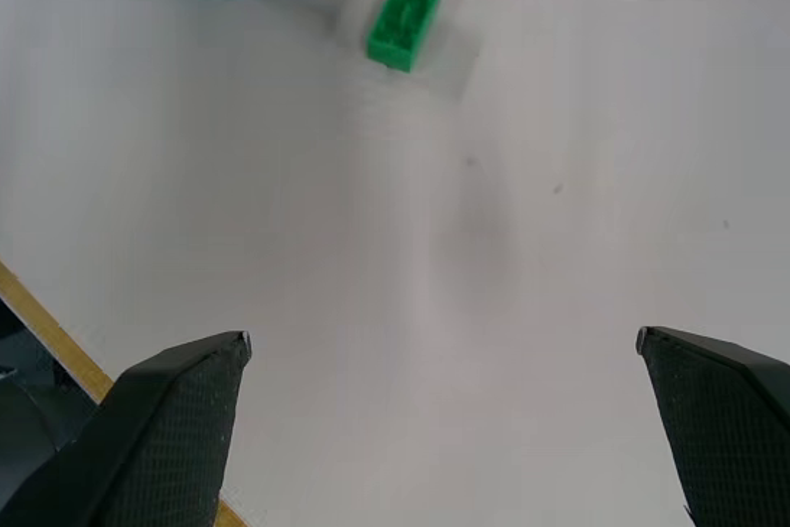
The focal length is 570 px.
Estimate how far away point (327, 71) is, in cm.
20.4
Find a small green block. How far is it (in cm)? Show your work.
Location: (405, 20)
Opposite edges: (380, 10), (427, 30)
Span in the image = sqrt((427 - 380)**2 + (30 - 10)**2) = 51 px
True span ~ 1.8 cm
Distance = focal length * true span / span in the image = 570 * 1.8 / 51 = 20.1 cm
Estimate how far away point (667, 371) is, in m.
0.09
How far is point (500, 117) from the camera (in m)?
0.20
